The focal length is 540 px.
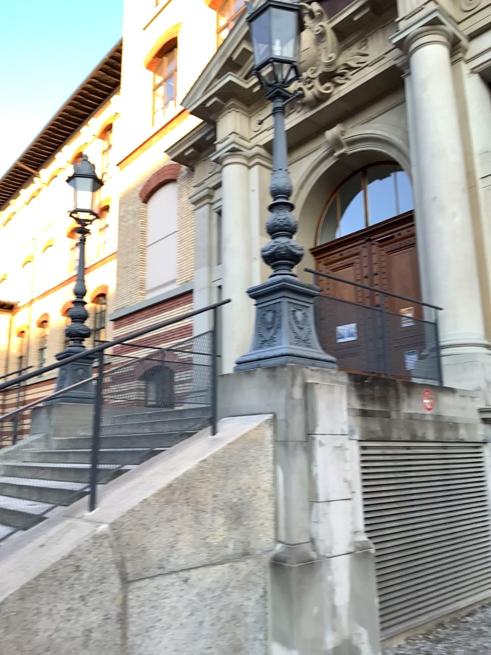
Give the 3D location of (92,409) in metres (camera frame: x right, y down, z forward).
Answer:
(-0.94, 0.55, 3.35)

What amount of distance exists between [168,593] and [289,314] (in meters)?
2.25

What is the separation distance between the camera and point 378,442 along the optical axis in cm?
463

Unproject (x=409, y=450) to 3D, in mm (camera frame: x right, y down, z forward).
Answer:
(1495, 1177, 4930)

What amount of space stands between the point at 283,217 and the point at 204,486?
247cm

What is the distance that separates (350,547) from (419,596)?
128 centimetres

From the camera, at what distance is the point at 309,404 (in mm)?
4031

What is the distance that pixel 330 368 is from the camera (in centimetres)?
433

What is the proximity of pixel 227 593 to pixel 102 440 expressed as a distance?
1280 mm

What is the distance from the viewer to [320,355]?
4.45 m

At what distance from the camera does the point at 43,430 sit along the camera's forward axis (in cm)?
313

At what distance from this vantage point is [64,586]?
275 cm

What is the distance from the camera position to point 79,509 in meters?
3.18

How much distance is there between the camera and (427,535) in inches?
195

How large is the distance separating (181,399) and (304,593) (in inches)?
60.8

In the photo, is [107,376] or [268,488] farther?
[268,488]

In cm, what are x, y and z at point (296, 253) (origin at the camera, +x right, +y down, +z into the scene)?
(46, -59, 478)

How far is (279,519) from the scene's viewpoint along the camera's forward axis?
12.6 feet

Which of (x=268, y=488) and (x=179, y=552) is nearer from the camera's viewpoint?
(x=179, y=552)

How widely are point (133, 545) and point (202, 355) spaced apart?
1.49 metres
